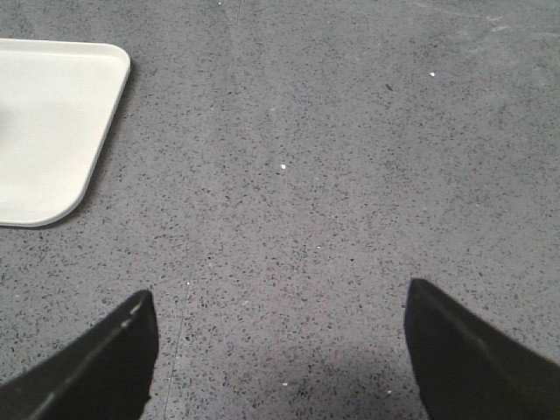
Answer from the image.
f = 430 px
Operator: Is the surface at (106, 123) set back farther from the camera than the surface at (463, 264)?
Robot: Yes
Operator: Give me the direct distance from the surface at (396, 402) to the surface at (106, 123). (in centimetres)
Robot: 32.0
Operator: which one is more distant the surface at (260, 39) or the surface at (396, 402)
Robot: surface at (260, 39)
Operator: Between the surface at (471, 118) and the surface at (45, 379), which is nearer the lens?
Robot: surface at (45, 379)
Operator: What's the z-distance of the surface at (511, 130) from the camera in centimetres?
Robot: 41.3
